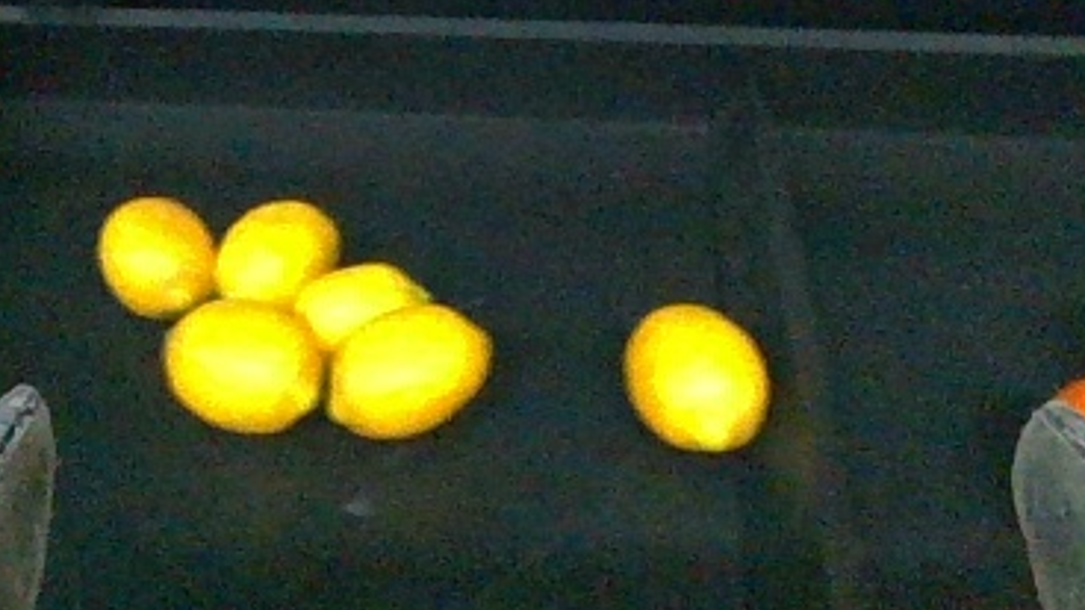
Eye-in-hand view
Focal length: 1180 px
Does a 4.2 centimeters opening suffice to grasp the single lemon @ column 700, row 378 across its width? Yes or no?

no

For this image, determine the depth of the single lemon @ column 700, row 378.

around 59.0 centimeters

